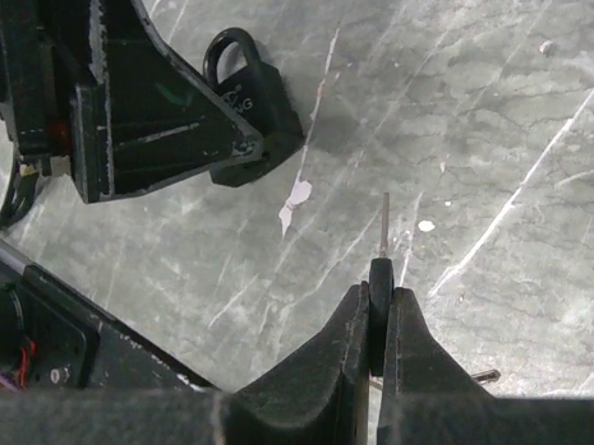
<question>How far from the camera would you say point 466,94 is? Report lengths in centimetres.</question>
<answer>24.5 cm</answer>
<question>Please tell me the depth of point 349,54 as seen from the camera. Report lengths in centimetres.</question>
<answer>29.1 cm</answer>
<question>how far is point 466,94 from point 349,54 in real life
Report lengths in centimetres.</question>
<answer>7.4 cm</answer>
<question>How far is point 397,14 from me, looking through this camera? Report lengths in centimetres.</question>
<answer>27.2 cm</answer>
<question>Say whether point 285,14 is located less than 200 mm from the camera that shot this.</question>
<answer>No</answer>
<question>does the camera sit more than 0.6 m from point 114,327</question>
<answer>No</answer>
